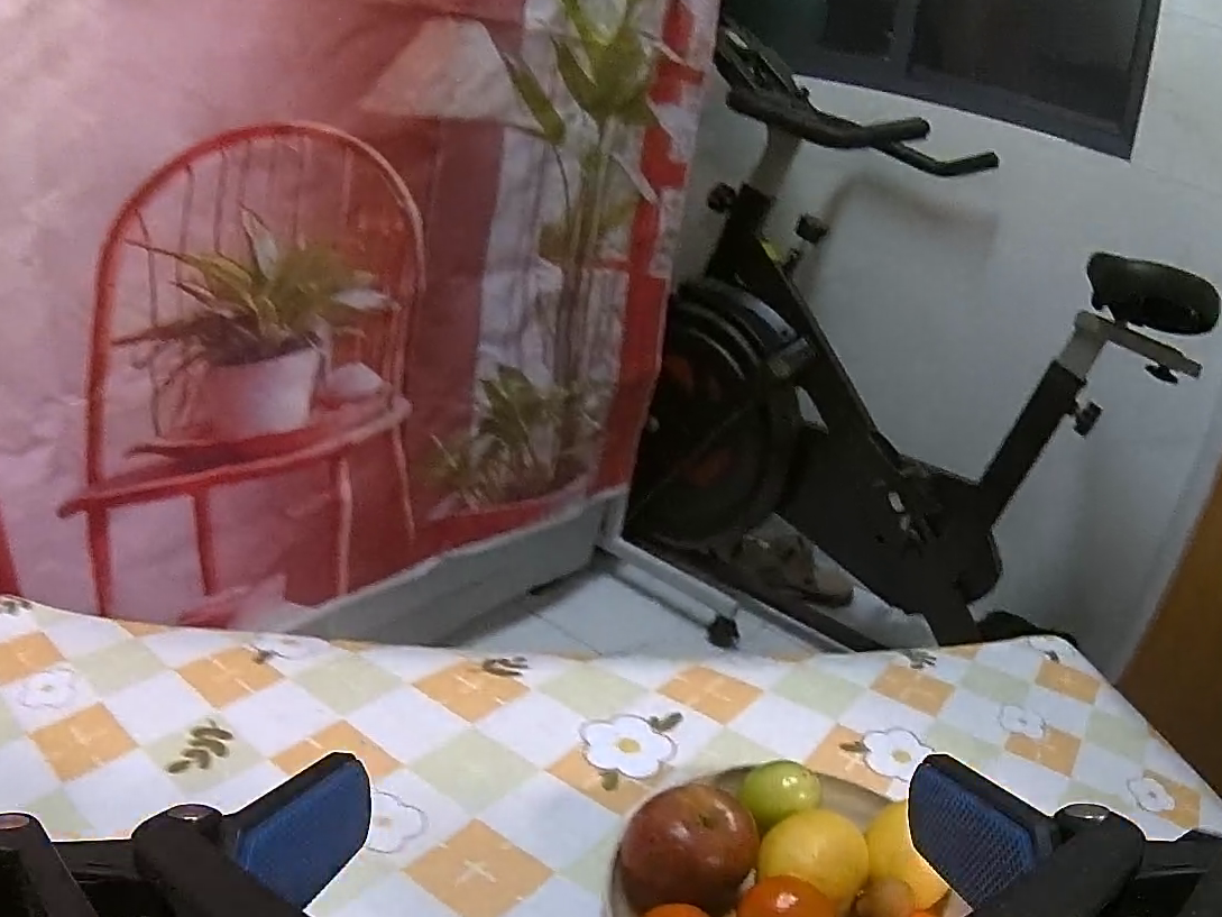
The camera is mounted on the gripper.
Camera-to-exercise bike range? (Unit: m) Reply in plain English. -> Its depth is about 1.39 m.
Find the true width of the red apple near (694, 836). (Unit: m) Reply in plain English. -> About 0.06 m across.
